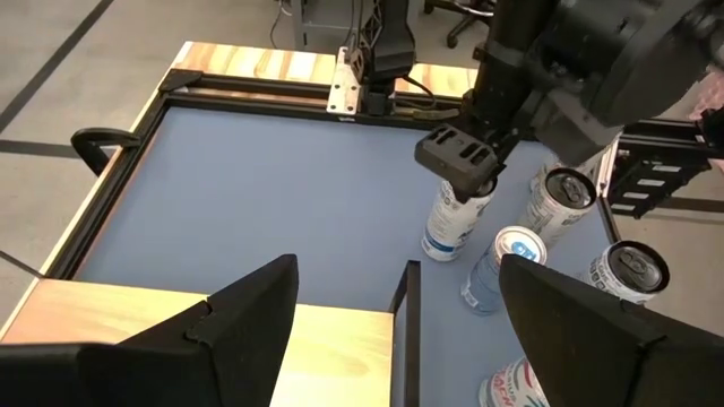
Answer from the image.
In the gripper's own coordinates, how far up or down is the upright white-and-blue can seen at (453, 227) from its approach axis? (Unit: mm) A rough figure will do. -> 120 down
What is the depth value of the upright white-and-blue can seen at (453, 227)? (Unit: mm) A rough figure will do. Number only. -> 446
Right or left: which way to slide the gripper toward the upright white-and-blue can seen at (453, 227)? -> right
